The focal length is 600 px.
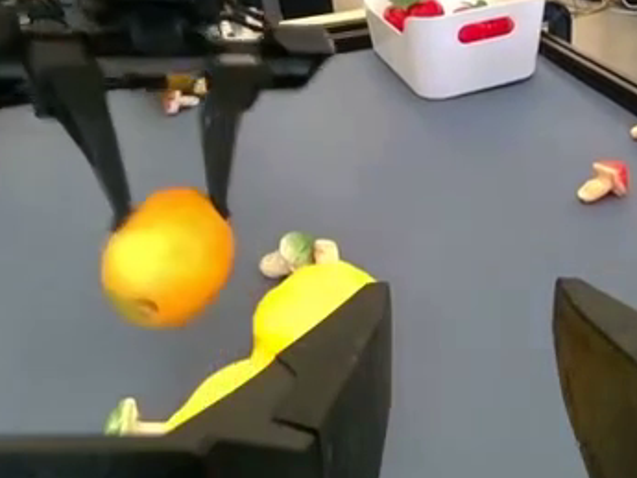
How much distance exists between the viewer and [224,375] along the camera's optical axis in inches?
9.78

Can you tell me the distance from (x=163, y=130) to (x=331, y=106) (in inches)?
6.04

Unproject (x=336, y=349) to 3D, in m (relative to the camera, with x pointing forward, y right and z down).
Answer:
(0.077, 0.003, 0.014)

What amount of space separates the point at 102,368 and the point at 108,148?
11.4cm

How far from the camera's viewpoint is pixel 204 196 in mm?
302

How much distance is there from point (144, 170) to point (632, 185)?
1.221 ft

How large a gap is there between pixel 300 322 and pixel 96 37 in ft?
0.519

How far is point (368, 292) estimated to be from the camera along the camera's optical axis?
9.8 cm

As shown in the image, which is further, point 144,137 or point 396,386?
point 144,137

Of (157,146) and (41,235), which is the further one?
(157,146)

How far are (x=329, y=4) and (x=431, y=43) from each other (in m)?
2.145

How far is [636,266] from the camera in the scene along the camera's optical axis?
1.047 ft

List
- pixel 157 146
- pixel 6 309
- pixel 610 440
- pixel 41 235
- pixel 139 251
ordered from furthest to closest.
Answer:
pixel 157 146, pixel 41 235, pixel 6 309, pixel 139 251, pixel 610 440

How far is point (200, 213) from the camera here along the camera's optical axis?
0.952ft

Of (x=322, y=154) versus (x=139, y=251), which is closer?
(x=139, y=251)

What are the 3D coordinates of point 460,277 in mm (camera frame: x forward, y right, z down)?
(337, 82, 22)

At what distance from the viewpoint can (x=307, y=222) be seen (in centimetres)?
40.9

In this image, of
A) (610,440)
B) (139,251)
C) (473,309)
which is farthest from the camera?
(473,309)

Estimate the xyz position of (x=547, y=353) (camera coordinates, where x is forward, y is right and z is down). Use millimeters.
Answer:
(281, 111, 56)

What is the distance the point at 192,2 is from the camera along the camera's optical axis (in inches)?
11.08

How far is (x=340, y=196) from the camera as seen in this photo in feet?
1.412

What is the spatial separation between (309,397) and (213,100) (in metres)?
0.259

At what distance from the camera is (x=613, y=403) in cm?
7.7
